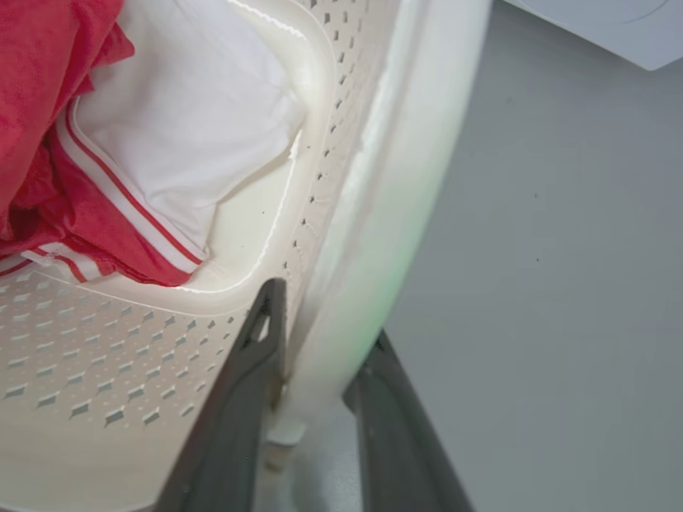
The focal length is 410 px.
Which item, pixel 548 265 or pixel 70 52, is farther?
pixel 548 265

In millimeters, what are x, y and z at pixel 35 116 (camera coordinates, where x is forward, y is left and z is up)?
(180, 145, 67)

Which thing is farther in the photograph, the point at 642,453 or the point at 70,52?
the point at 642,453

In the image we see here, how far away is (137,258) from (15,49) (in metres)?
0.117

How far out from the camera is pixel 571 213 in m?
0.395

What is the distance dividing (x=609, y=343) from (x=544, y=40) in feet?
0.945

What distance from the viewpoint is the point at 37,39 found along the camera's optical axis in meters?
0.183

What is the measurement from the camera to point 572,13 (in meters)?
0.356

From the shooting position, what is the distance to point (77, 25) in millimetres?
198

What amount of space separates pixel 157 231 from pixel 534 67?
1.216ft

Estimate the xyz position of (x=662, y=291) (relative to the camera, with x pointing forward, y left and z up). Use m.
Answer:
(0.399, -0.299, -0.033)

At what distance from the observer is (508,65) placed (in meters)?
0.396

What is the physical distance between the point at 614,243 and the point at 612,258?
0.014m

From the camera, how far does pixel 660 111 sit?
1.325 ft

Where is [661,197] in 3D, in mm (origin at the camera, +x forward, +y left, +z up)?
(401, -298, 55)

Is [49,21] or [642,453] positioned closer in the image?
[49,21]

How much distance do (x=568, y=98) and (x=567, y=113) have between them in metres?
0.014

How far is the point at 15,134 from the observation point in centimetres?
17.3

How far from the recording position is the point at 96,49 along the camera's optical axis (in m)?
0.205

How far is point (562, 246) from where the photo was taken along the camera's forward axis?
39.3cm

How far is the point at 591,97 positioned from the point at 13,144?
1.502 feet
